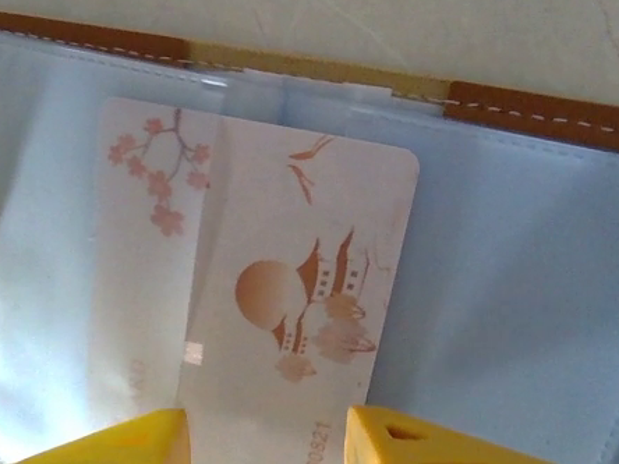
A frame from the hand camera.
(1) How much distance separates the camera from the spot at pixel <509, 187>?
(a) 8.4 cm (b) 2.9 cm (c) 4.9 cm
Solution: a
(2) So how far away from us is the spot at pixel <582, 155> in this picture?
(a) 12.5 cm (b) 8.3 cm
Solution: b
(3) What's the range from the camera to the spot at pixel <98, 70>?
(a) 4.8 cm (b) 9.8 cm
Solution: b
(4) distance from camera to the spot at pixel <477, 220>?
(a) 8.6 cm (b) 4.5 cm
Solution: a
